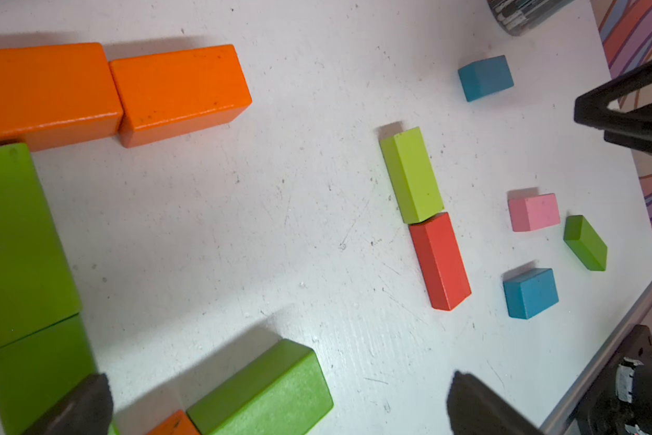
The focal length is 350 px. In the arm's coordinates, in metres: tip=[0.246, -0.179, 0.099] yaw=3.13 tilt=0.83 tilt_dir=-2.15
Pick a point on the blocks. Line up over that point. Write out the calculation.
Blocks: pixel (12, 94)
Where the gripper would land: (186, 343)
Offset right in the picture: about -0.074 m
Offset up in the picture: about 0.087 m
Picture right, in the arm's axes = (cos(yaw), sin(yaw)) = (cos(3.13), sin(3.13)) = (-1.000, 0.012)
Picture up, in the arm's axes = (-sin(yaw), cos(yaw)) = (-0.012, -1.000)
Move = offset right * picture right + offset up * picture up = -0.074 * (-1.000, 0.012) + 0.087 * (-0.012, -1.000) = (0.073, -0.088) m
Target = tip + move = (0.246, -0.179) + (0.073, -0.088) = (0.319, -0.267) m
Distance to move = sqrt(0.073^2 + (-0.088)^2) = 0.114 m
Lined up before moving (within 0.02 m)? 0.114 >= 0.02, so no
